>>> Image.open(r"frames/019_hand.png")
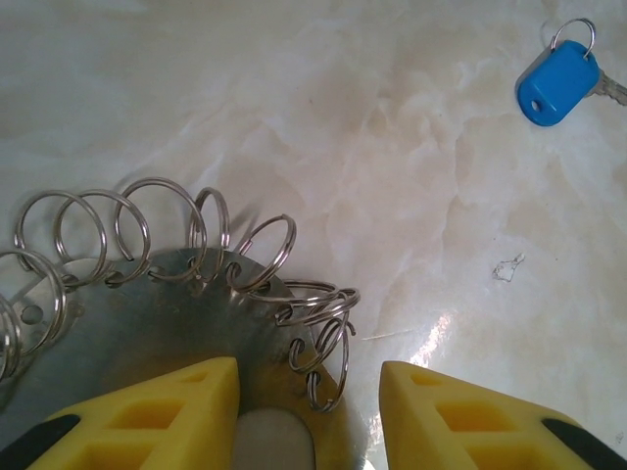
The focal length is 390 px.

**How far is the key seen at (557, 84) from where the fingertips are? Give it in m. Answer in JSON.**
{"value_m": 0.151}

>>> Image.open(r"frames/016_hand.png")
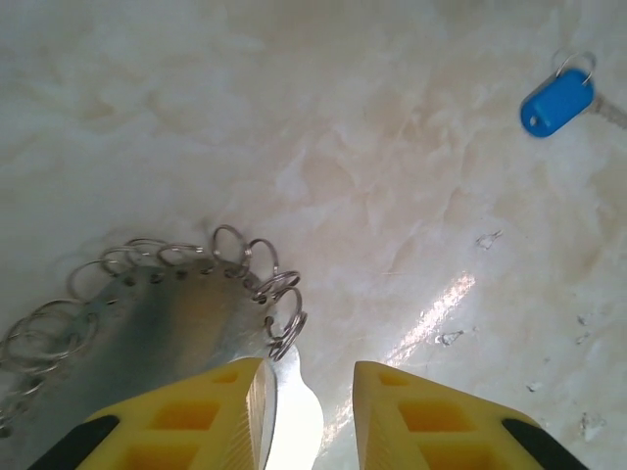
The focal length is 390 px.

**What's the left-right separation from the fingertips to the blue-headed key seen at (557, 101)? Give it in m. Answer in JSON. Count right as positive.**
{"right_m": 0.131}

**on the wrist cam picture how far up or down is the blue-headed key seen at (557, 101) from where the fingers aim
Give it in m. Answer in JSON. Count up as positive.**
{"up_m": 0.049}

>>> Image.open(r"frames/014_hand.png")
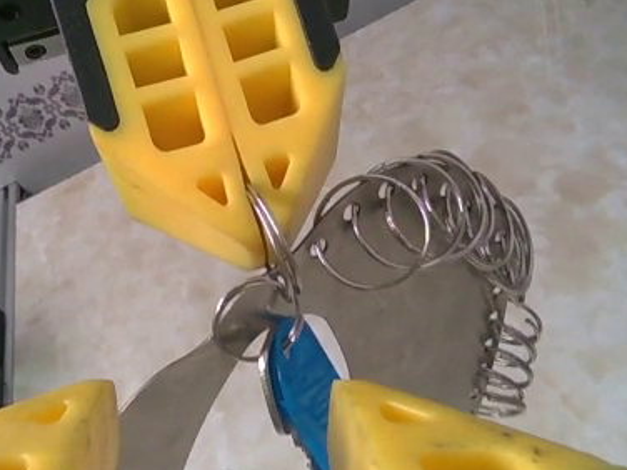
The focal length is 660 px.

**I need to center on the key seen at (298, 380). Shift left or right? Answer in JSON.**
{"value": "right"}

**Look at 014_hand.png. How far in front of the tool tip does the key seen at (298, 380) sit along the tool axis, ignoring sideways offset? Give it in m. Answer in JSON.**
{"value_m": 0.031}

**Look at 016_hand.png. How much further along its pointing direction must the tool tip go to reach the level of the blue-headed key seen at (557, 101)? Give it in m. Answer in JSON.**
{"value_m": 0.145}

